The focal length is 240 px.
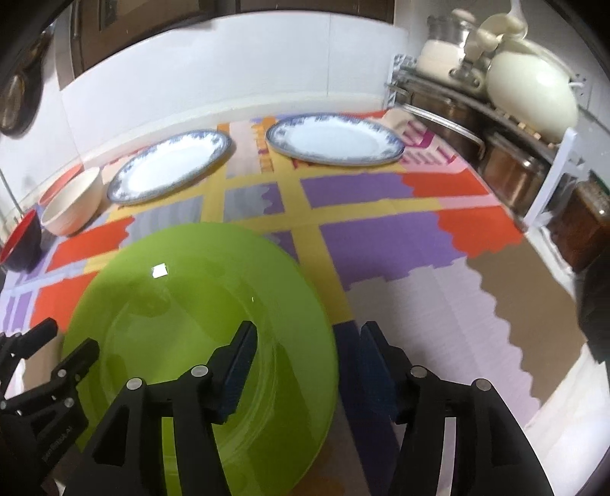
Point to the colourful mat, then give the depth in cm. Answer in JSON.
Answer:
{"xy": [381, 229], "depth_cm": 20.8}

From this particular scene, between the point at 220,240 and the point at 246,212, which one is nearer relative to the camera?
the point at 220,240

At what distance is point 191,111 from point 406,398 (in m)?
0.511

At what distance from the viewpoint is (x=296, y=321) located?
0.125m

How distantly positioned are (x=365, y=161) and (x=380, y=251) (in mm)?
146

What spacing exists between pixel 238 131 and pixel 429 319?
405 mm

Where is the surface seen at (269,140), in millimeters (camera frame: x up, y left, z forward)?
(175, 57, 303)

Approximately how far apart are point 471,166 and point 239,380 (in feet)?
1.392

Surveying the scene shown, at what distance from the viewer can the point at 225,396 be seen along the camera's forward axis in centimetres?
6.7

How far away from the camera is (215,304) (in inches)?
5.89

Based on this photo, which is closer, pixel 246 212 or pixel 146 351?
pixel 146 351

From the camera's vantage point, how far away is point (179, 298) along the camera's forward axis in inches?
6.06

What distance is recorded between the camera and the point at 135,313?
0.145m

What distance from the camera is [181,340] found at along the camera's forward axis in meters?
0.137

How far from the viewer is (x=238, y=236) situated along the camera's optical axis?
0.540 feet

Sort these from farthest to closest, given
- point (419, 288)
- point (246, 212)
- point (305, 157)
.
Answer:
point (305, 157), point (246, 212), point (419, 288)

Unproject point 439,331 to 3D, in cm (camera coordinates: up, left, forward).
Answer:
(-4.9, -9.4, 14.5)

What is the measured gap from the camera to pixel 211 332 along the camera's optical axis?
14.0 cm
